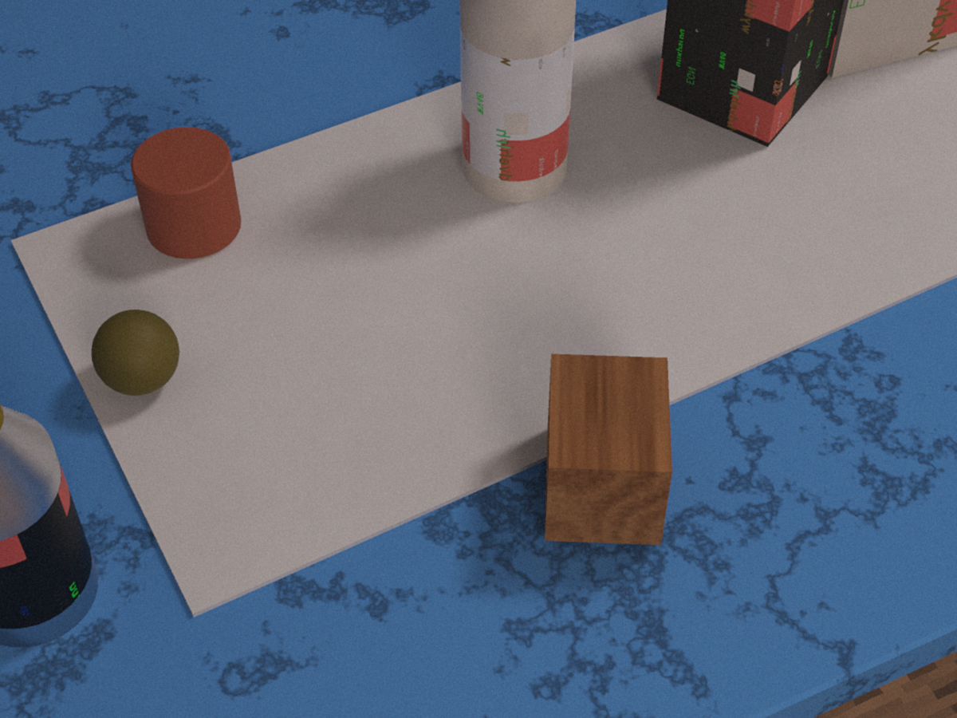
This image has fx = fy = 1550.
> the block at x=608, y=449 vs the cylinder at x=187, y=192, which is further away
The cylinder is further away.
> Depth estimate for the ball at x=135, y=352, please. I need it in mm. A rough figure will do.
Maybe 698 millimeters.
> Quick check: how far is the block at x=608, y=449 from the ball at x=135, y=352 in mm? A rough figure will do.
approx 219 millimeters
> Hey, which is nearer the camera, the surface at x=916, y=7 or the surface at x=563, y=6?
Looks like the surface at x=563, y=6.
